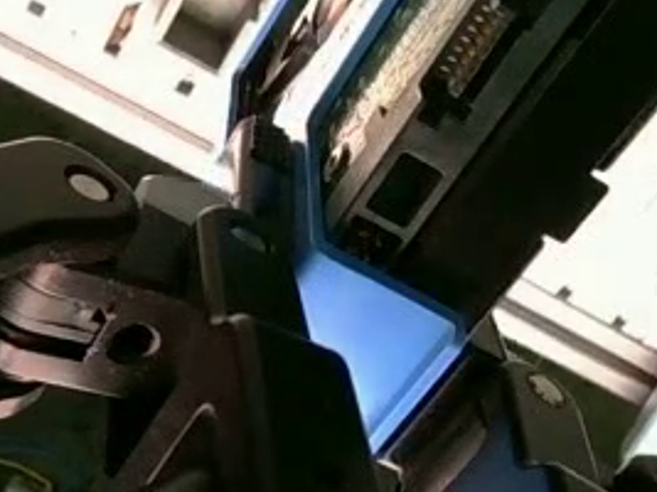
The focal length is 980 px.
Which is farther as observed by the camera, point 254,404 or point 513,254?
point 513,254

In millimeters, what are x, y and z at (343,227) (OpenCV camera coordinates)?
(2, -2, 134)

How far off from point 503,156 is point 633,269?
1.467 feet

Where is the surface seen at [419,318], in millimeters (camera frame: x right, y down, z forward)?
(12, 10, 132)

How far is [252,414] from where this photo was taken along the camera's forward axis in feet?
0.282

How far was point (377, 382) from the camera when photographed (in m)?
0.137

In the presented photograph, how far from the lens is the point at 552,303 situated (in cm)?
55.6

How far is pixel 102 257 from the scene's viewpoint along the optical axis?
0.106 metres

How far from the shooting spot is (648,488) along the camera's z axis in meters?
0.124

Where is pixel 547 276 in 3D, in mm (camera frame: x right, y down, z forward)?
(120, 18, 547)

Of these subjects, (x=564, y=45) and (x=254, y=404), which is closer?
(x=254, y=404)

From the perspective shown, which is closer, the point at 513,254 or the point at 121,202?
the point at 121,202

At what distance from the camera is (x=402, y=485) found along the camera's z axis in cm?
12.9

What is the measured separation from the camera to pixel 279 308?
0.352 ft

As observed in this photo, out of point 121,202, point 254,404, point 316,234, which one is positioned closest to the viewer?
point 254,404

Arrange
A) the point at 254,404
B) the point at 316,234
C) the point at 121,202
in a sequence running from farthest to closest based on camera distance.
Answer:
the point at 316,234 → the point at 121,202 → the point at 254,404

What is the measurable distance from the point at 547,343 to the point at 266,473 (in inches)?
19.98

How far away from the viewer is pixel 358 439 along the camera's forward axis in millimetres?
90

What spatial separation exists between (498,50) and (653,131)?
0.412m

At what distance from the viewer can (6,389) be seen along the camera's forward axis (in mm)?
105

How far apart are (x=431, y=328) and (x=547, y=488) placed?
3.3 cm
